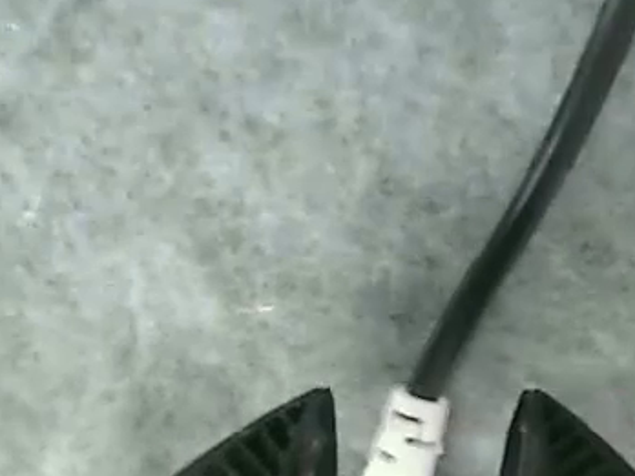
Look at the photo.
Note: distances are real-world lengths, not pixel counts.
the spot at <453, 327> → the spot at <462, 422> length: 18 millimetres
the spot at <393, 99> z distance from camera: 118 millimetres
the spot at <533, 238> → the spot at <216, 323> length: 51 millimetres
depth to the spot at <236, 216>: 125 millimetres
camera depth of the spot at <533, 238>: 123 millimetres
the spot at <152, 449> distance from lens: 138 millimetres
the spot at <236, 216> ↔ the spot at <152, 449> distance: 43 millimetres
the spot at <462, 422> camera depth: 134 millimetres
